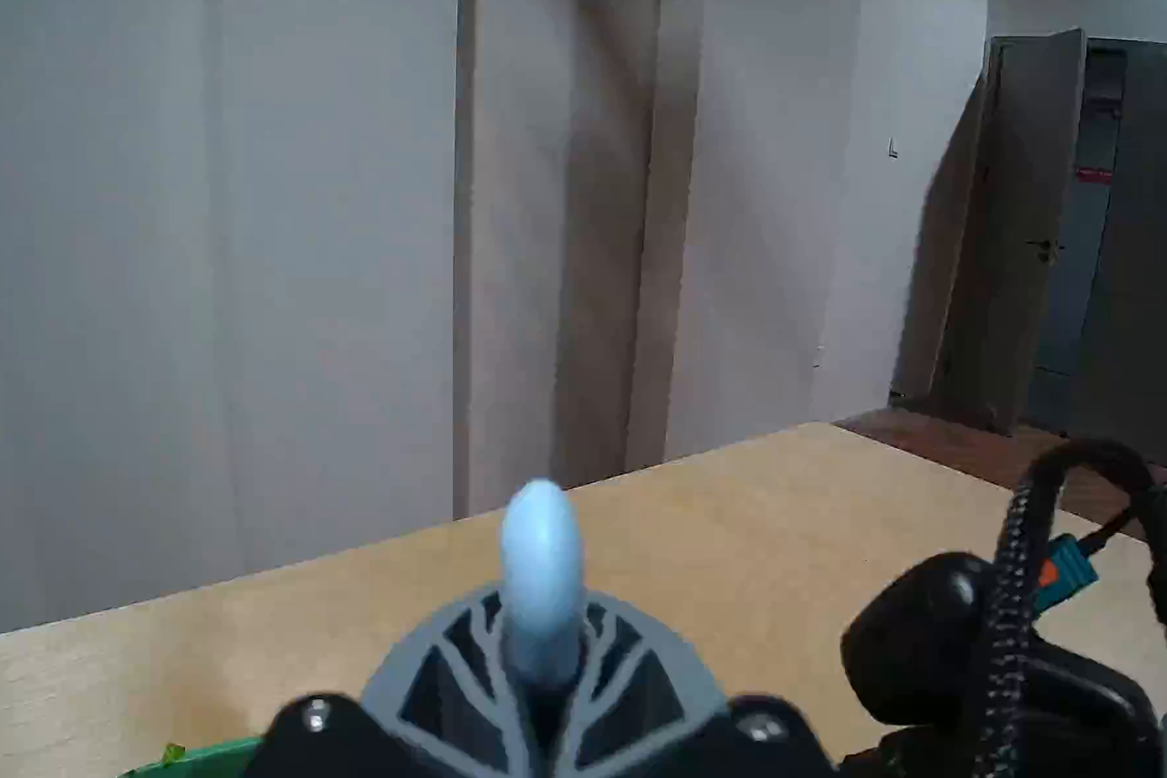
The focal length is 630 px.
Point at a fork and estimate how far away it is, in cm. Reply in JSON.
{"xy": [540, 570], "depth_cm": 9.7}
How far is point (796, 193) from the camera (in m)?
2.224
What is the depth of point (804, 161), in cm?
220.7
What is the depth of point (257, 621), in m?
0.395
